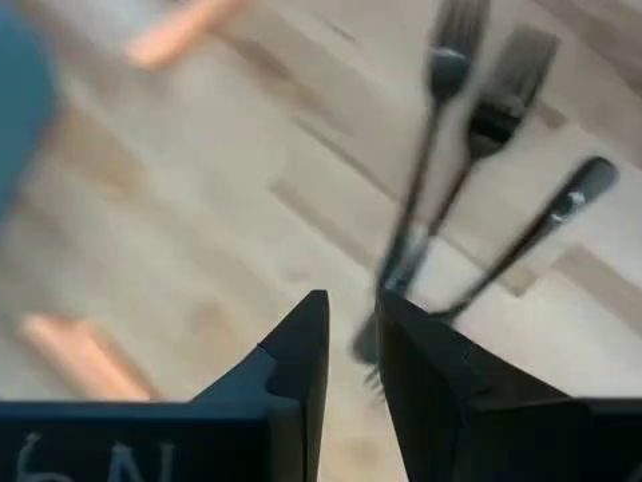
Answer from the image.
Of the surface at (22, 74) and the surface at (417, 312), the more distant from the viewpoint is the surface at (22, 74).
Measured in 3D, the distance from the surface at (384, 181) to the surface at (333, 107) is 5.3 centimetres.
The z-distance from the camera to the surface at (384, 181) is 25.4 centimetres.
The surface at (446, 141) has a depth from the camera of 24.0 centimetres.
In camera coordinates, the surface at (361, 26) has a depth of 24.3 centimetres.
The z-distance from the camera to the surface at (333, 107) is 25.6 centimetres.
